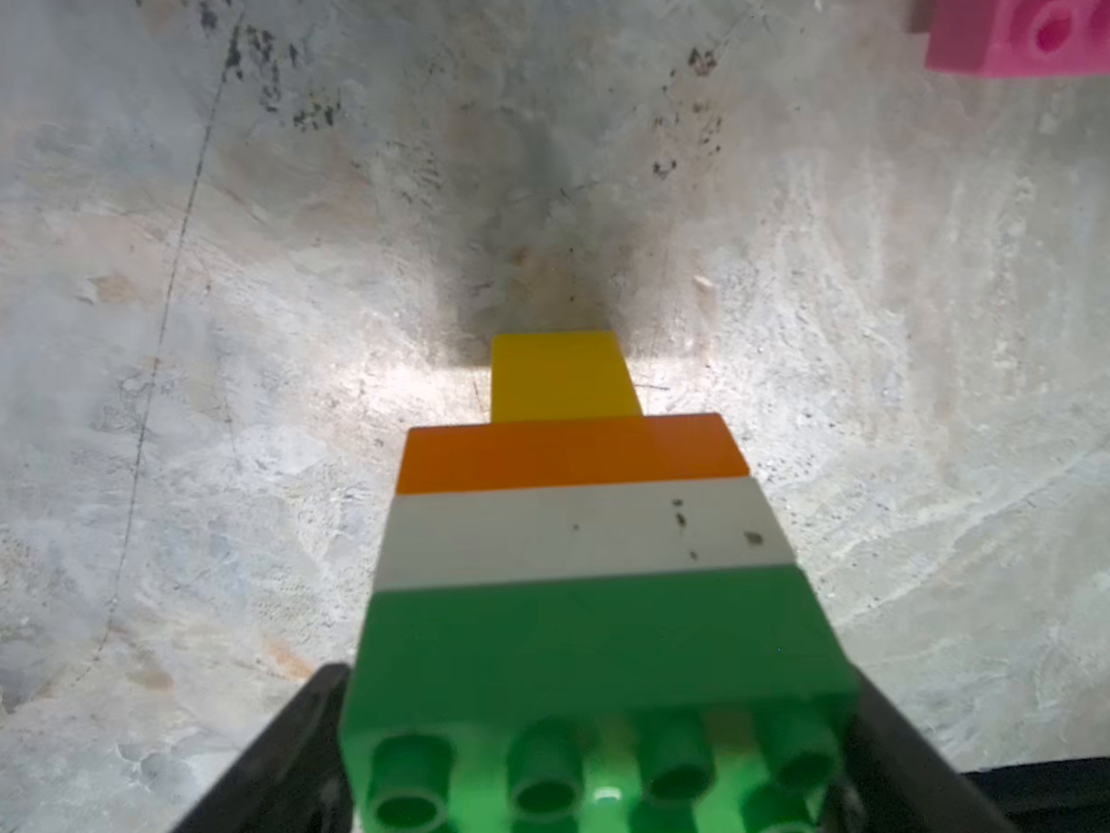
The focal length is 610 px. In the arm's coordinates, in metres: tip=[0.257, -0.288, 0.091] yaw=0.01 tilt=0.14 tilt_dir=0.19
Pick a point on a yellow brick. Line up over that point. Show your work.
Yellow brick: pixel (562, 377)
Spot straight below the gripper: (585, 685)
Error right in the picture ~ 0.003 m
Error up in the picture ~ 0.019 m
Picture right, in the arm's axes = (cos(yaw), sin(yaw)) = (cos(0.01), sin(0.01)) = (1.000, 0.010)
Picture up, in the arm's axes = (-sin(yaw), cos(yaw)) = (-0.010, 1.000)
Move = error right * picture right + error up * picture up = 0.003 * (1.000, 0.010) + 0.019 * (-0.010, 1.000) = (0.003, 0.019) m
New position = tip + move = (0.257, -0.288) + (0.003, 0.019) = (0.260, -0.269) m
Length of the move = sqrt(0.003**2 + 0.019**2) = 0.019 m
Lined up to begin with (within 0.02 m)? 0.019 < 0.02, so yes
